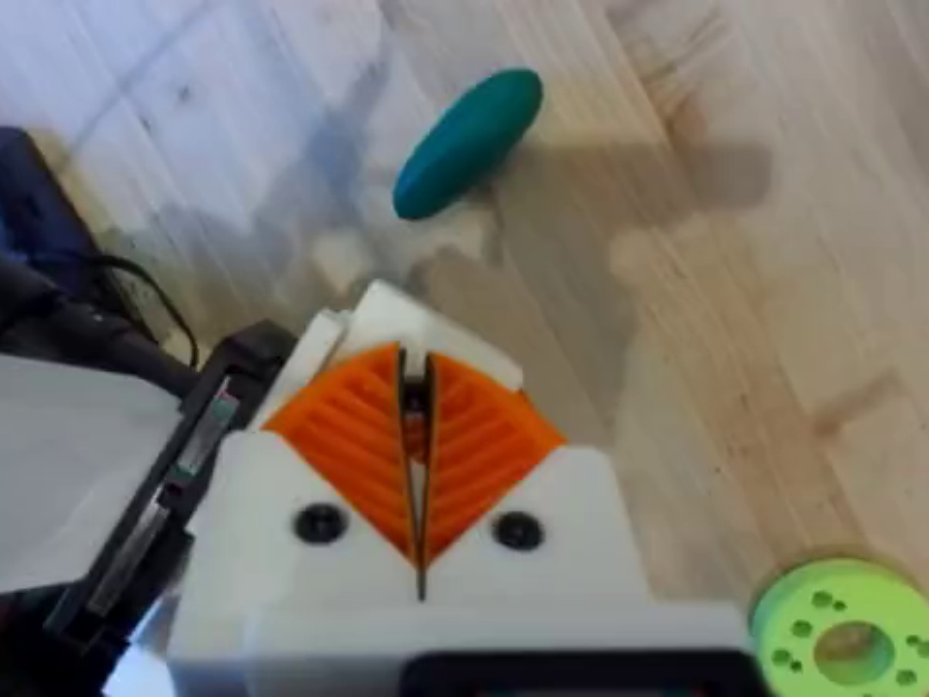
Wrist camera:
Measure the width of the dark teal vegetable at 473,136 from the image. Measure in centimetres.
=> 3
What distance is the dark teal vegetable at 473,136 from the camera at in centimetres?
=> 32
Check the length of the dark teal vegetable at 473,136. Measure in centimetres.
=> 9
